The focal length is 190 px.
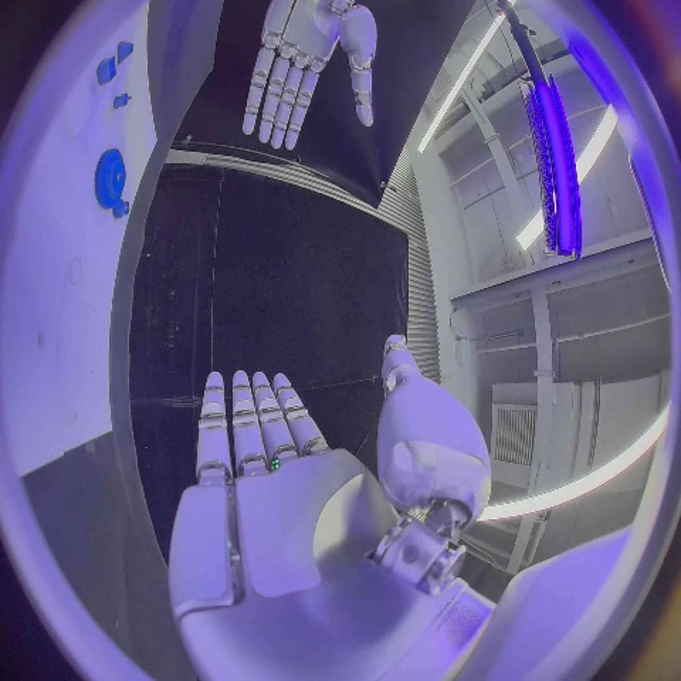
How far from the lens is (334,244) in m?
0.97

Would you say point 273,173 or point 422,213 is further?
point 422,213

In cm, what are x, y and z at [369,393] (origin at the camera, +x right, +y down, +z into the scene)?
(20.8, 25.0, 109.5)

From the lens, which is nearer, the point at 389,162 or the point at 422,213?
the point at 389,162

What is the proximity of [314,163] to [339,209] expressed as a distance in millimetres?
247

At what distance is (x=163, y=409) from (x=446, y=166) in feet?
11.30

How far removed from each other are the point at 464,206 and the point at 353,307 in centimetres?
221.0

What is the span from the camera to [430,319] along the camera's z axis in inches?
59.89

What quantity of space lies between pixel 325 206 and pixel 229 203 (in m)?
0.49

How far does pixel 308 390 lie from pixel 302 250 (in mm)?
544

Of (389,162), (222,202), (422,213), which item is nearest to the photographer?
(222,202)

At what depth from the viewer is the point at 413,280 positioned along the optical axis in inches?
55.01

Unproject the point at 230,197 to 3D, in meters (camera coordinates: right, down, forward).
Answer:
(-0.459, -0.507, 0.695)

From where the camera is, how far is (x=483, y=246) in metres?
1.79

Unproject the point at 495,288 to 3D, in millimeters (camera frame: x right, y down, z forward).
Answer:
(1606, -410, 1483)

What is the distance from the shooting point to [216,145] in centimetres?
64.9

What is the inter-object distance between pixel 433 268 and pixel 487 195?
1.31 meters

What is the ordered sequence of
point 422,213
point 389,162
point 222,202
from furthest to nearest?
point 422,213 > point 389,162 > point 222,202

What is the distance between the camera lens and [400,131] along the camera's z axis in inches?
28.14

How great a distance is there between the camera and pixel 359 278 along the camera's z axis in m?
1.06

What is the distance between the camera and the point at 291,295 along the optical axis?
2.835 ft

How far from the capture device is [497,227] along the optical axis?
1602 millimetres
